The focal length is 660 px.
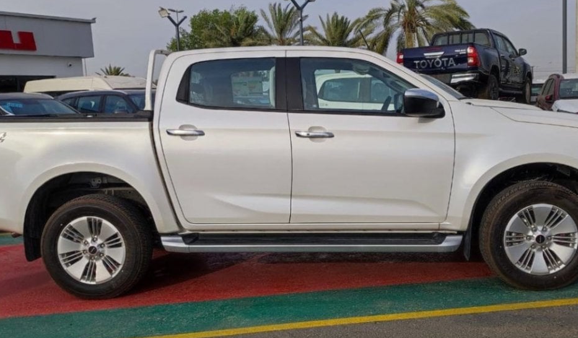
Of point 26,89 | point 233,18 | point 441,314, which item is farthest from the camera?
point 233,18

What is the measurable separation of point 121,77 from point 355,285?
77.2 ft

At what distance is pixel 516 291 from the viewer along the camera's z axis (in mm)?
5137

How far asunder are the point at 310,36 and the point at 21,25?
558 inches

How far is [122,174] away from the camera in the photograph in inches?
204

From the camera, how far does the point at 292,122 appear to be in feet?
16.8

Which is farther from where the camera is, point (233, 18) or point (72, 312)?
point (233, 18)

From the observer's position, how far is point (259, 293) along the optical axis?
17.9 feet

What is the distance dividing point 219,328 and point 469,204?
81.2 inches

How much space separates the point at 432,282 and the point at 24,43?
98.8ft

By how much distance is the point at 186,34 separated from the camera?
5406cm

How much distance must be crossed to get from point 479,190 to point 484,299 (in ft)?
2.74

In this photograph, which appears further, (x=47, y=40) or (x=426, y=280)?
(x=47, y=40)

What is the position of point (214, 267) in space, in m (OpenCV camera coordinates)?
(-0.70, 0.93, 6.34)

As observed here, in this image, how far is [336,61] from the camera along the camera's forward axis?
5.32 m

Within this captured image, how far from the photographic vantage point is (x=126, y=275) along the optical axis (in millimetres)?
5263

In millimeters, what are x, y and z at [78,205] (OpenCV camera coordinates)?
(-1625, 282, 5227)

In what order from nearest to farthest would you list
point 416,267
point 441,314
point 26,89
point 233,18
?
point 441,314
point 416,267
point 26,89
point 233,18

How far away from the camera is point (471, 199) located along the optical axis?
497 centimetres

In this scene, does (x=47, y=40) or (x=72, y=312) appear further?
(x=47, y=40)

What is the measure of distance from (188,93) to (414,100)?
70.3 inches

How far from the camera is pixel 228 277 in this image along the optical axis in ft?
19.6

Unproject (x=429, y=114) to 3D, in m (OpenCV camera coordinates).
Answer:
(1.05, -0.41, 4.95)
